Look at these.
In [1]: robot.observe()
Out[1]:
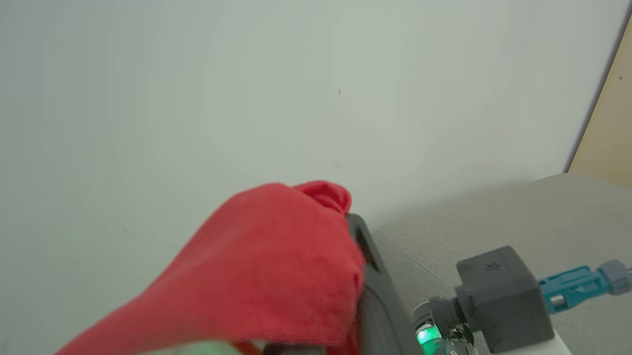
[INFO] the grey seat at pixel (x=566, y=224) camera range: 70.1 cm
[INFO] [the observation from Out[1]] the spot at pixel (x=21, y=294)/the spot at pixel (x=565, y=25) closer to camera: the spot at pixel (x=21, y=294)
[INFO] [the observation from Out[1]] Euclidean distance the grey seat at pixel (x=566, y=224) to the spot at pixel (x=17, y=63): 103.2 cm
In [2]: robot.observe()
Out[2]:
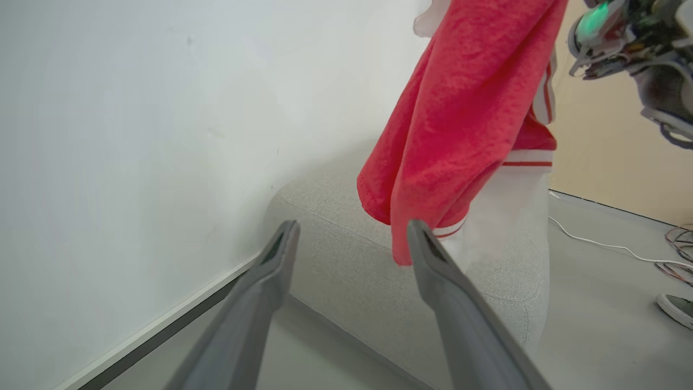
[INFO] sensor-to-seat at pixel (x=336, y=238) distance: 48.8 cm
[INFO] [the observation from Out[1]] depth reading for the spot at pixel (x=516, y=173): 120.8 cm
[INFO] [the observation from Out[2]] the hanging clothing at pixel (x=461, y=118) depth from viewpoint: 16.9 cm
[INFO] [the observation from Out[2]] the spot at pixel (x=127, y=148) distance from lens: 41.9 cm
